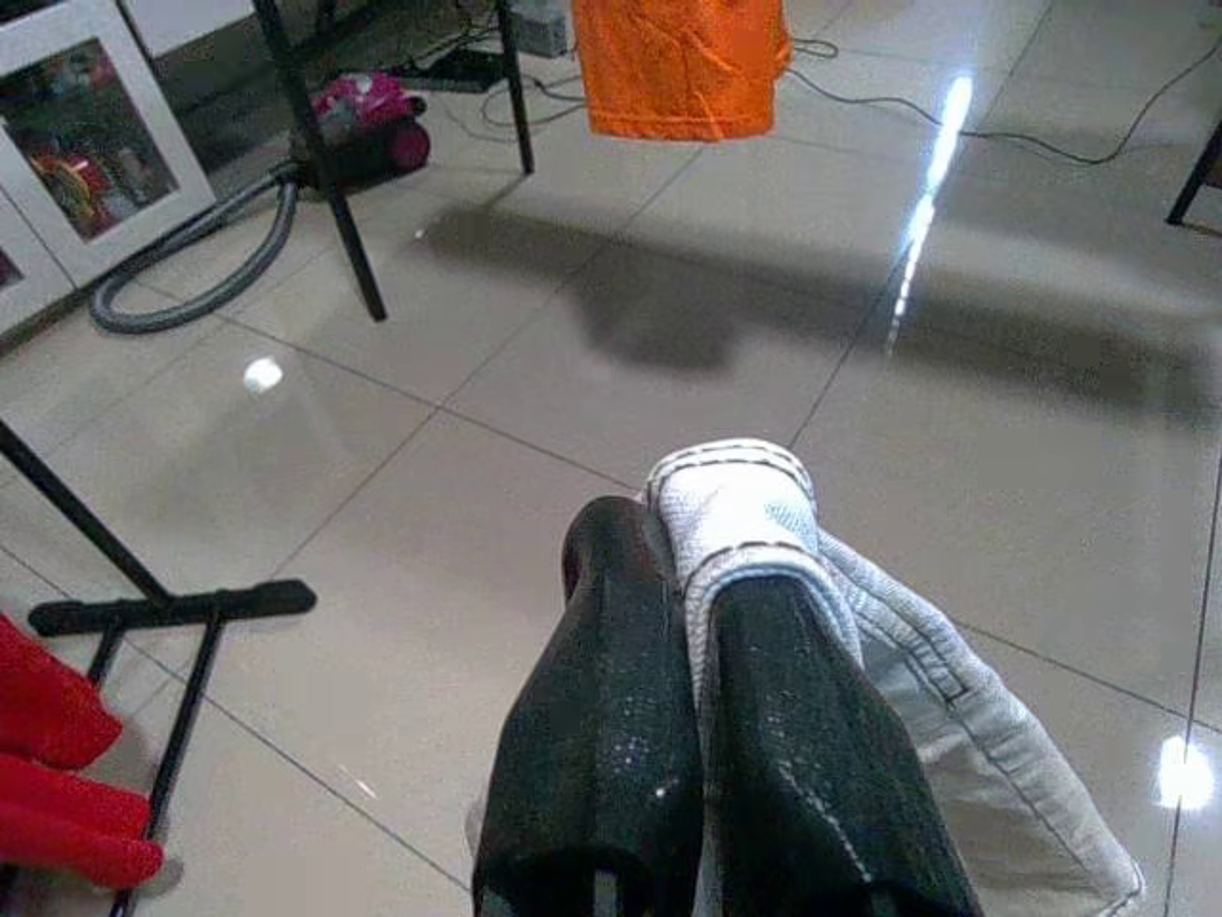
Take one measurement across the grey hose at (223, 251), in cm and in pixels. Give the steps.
Physical span ≈ 41.0 cm
Edges: (104, 328), (294, 207)
Span in pixels = √((294 - 104)² + (328 - 207)²) = 225 px
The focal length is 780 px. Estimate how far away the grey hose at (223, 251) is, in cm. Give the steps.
Depth = focal length · physical span / span in pixels = 780 · 41.0 / 225 = 142.1 cm
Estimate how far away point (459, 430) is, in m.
1.136
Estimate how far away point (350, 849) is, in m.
0.797
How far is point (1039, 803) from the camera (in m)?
0.114
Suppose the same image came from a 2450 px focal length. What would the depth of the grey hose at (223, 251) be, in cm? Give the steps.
Depth = focal length · physical span / span in pixels = 2450 · 41.0 / 225 = 446.4 cm
